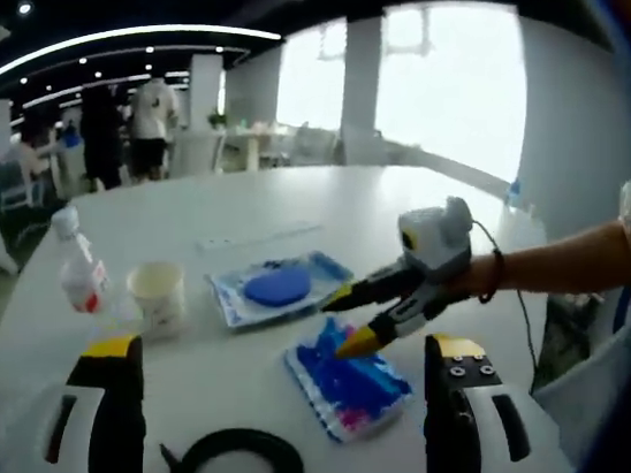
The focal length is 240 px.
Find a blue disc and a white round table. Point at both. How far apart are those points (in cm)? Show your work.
Blue disc: pixel (276, 287), depth: about 35.7 cm
White round table: pixel (283, 201), depth: about 73.0 cm
Difference in the image plane: about 17.7 cm
Depth difference = 73.0 - 35.7 = 37.3 cm
Straight-line distance = sqrt(difference in the image plane^2 + depth difference^2) = sqrt(17.7^2 + 37.3^2) = 41.3 cm
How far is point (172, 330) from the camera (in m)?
0.26
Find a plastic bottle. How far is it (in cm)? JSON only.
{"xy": [81, 273], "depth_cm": 18.8}
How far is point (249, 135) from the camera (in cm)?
315.9
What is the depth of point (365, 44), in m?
2.23
